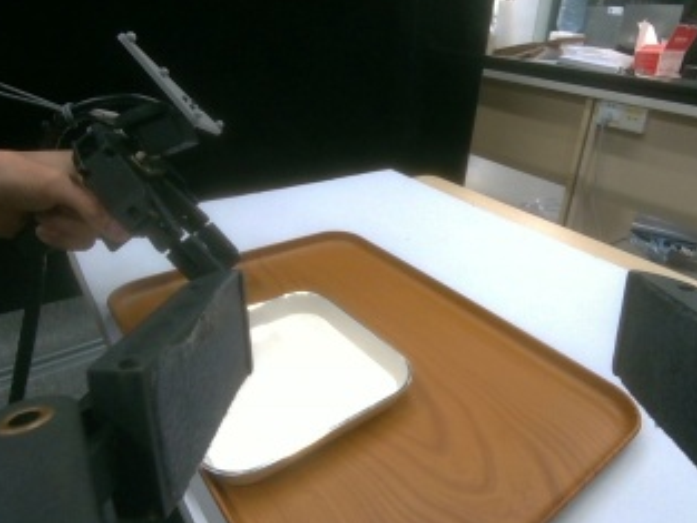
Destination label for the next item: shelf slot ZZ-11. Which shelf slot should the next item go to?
The next item should go to shelf slot ZZ-11.
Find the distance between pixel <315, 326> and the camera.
0.419 m
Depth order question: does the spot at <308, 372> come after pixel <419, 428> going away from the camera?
Yes
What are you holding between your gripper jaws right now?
Nothing
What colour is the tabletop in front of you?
White
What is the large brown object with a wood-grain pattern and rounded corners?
It is a serving tray.
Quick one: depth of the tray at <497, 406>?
0.337 m
